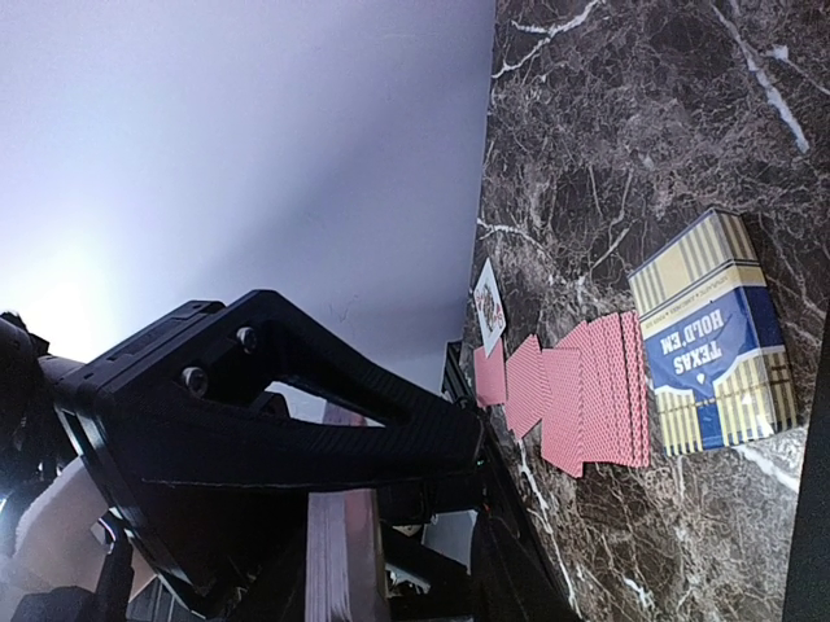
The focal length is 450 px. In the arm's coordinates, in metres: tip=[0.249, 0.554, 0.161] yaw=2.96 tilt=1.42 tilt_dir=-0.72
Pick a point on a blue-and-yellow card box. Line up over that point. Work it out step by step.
Blue-and-yellow card box: at (716, 353)
Going straight down, the gripper lands at: (405, 537)
Offset right in the picture ≈ -0.025 m (as if seen from straight overhead; perspective puts the point's pixel right of the landing spot)
Offset up in the picture ≈ 0.039 m
Picture right, in the arm's axes = (cos(yaw), sin(yaw)) = (cos(2.96), sin(2.96)) = (-0.984, 0.181)
Picture up, in the arm's axes = (-sin(yaw), cos(yaw)) = (-0.181, -0.984)
Move = offset right × picture right + offset up × picture up = -0.025 × (-0.984, 0.181) + 0.039 × (-0.181, -0.984) = (0.018, -0.043) m
Target = tip + move = (0.249, 0.554) + (0.018, -0.043) = (0.267, 0.511) m
Distance to move = √(0.018² + (-0.043)²) = 0.047 m
Lined up to begin with (within 0.02 m)? 0.047 ≥ 0.02, so no
